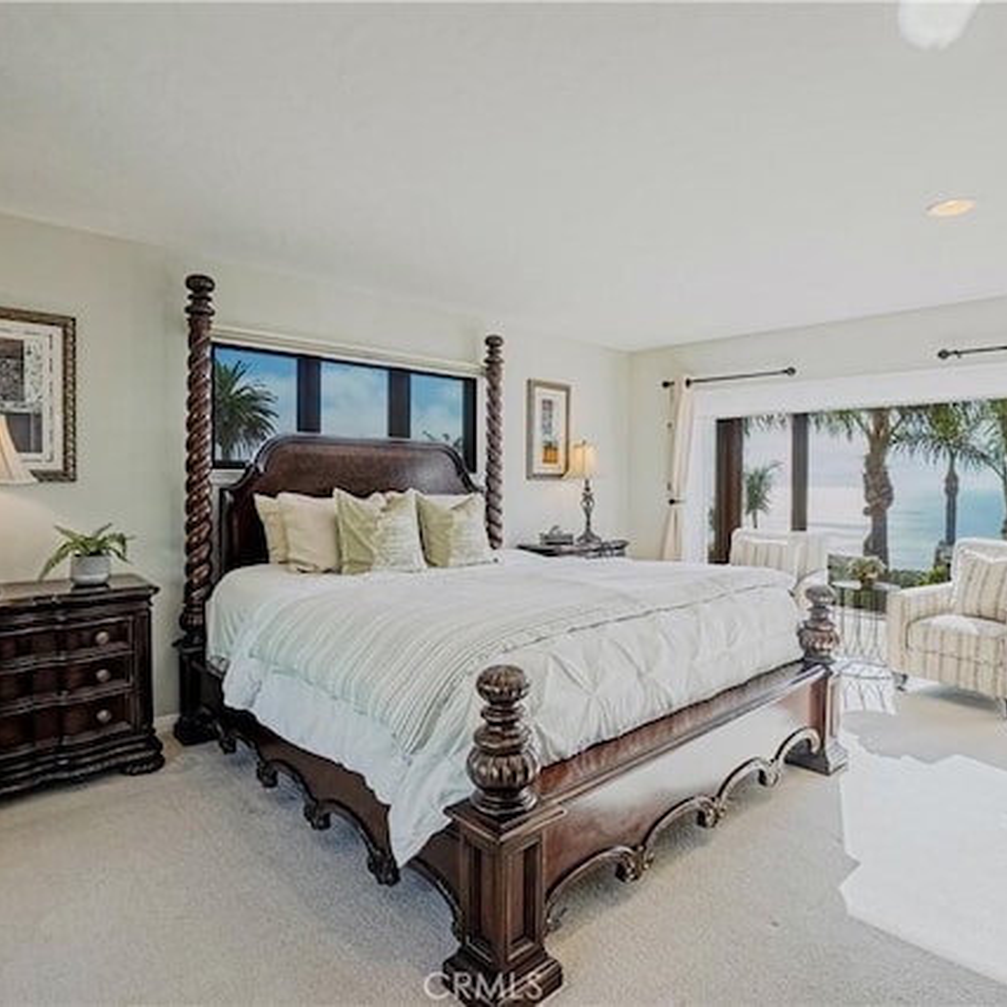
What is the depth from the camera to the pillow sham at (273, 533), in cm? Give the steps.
Edges: (265, 495), (282, 565)
Physical span across the view ≈ 37.3 cm
Apparent span = √((282 - 265)² + (565 - 495)²) = 72 px
Focal length ≈ 700 px
Distance = focal length · physical span / apparent span = 700 · 37.3 / 72 = 362.6 cm
